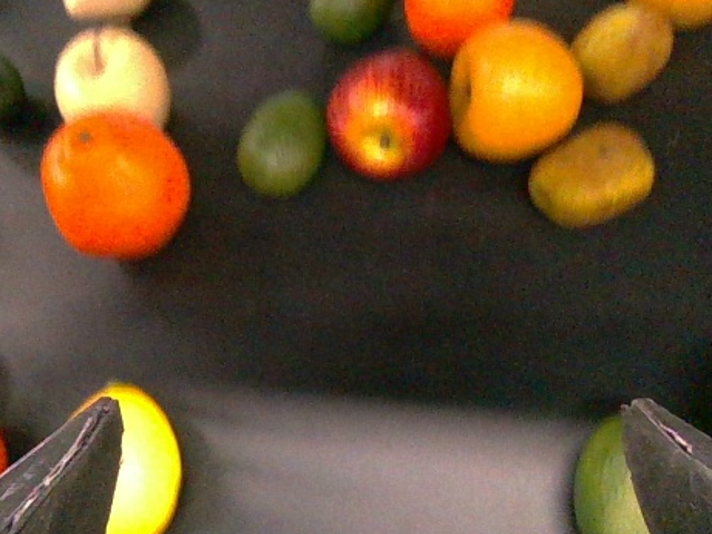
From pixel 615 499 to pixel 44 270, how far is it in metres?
0.383

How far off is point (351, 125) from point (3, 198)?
28.0 cm

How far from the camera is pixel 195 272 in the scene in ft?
1.351

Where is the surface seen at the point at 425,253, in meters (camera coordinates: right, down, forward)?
(0.044, -0.008, 0.400)

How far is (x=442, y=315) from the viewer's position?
1.243 feet

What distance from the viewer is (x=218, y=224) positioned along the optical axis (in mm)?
428

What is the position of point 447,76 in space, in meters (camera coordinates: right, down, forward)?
(0.068, -0.143, 0.469)

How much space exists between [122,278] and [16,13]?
337 mm

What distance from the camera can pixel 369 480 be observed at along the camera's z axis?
0.337 metres

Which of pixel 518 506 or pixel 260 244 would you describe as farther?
pixel 260 244

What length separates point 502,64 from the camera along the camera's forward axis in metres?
0.390

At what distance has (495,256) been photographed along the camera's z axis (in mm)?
393

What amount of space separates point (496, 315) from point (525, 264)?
0.039 meters

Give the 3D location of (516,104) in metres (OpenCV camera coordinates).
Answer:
(0.099, -0.100, 0.388)

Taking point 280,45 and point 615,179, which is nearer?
point 615,179

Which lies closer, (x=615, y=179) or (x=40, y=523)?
(x=40, y=523)

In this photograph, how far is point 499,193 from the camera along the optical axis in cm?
41.5

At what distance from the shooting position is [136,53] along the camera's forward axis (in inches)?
16.91

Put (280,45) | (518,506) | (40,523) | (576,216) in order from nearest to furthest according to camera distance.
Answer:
(40,523)
(518,506)
(576,216)
(280,45)

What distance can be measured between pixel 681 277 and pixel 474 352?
0.430ft

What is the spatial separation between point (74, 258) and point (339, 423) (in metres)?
0.227

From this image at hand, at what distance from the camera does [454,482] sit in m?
0.332

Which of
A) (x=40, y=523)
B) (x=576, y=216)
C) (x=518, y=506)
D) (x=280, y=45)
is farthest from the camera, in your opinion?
(x=280, y=45)
